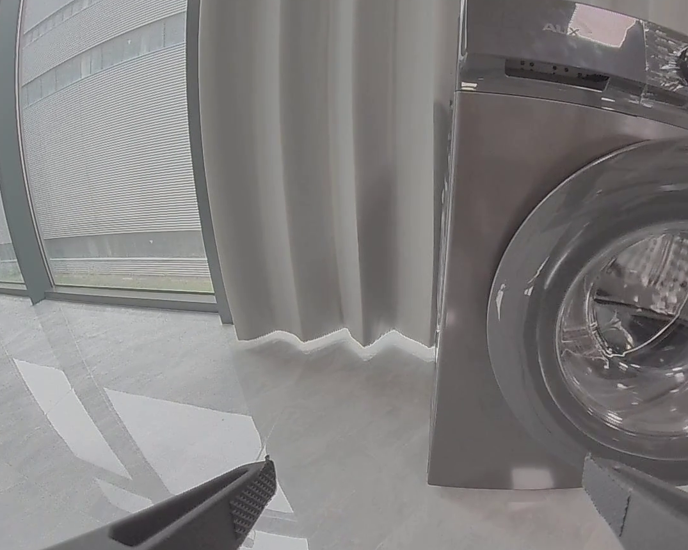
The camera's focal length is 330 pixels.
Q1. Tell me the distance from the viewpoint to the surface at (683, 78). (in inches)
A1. 8.7 inches

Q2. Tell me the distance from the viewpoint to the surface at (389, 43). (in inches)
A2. 30.1 inches

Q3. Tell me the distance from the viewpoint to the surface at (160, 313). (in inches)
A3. 57.4 inches

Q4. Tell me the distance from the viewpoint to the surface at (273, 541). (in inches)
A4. 21.0 inches

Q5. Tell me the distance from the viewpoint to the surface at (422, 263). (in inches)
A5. 36.5 inches

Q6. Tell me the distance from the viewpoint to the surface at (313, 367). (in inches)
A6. 40.9 inches

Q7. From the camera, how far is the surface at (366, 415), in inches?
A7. 32.6 inches

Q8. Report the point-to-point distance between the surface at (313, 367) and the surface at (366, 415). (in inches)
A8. 10.6 inches

